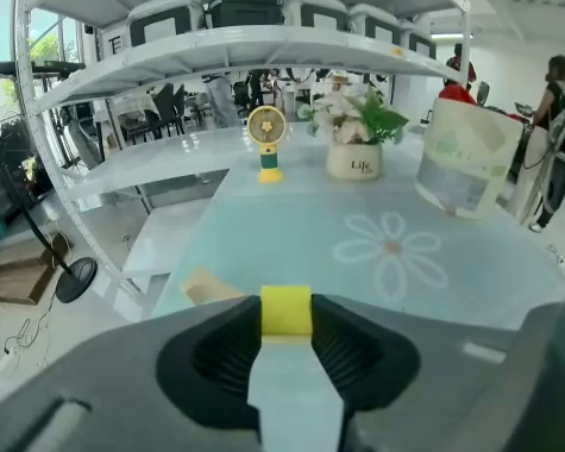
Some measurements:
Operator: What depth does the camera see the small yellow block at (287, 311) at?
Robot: 10.3 cm
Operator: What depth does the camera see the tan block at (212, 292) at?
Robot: 16.1 cm
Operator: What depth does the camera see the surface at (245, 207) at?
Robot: 30.5 cm
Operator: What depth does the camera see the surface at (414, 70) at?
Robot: 61.3 cm
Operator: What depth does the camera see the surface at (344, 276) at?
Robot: 19.2 cm
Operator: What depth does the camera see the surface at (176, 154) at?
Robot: 63.3 cm
